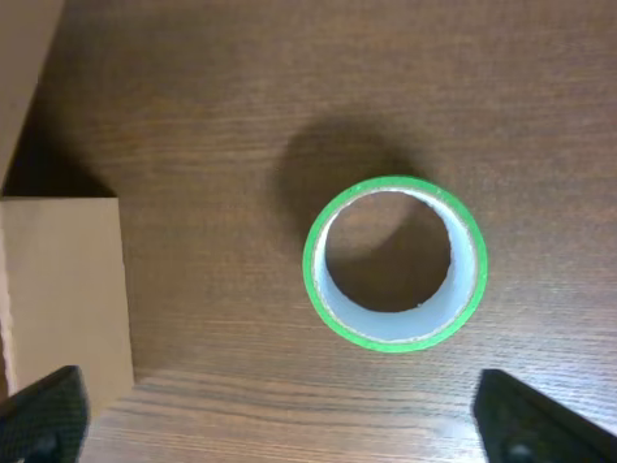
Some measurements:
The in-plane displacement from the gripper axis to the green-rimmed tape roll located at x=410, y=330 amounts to 6.7 cm right and 7.0 cm down.
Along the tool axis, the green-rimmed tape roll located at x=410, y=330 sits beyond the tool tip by 11.1 cm.
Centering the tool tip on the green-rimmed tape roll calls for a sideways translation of 6.7 cm right.
